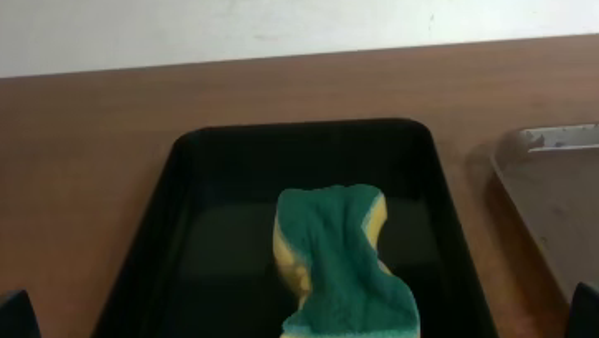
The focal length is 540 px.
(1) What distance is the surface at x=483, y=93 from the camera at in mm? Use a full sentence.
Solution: The z-distance from the camera to the surface at x=483, y=93 is 498 mm.
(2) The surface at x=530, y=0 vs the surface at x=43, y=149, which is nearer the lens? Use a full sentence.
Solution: Of the two, the surface at x=530, y=0 and the surface at x=43, y=149, the one nearest the camera is the surface at x=43, y=149.
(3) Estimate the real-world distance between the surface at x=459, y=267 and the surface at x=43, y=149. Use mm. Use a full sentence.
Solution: The surface at x=43, y=149 lies at a distance from the surface at x=459, y=267 of about 379 mm.
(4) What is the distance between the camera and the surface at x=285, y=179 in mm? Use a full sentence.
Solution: The camera's distance to the surface at x=285, y=179 comes out to 416 mm.
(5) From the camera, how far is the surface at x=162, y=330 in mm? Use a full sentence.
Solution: In camera coordinates, the surface at x=162, y=330 has a depth of 309 mm.
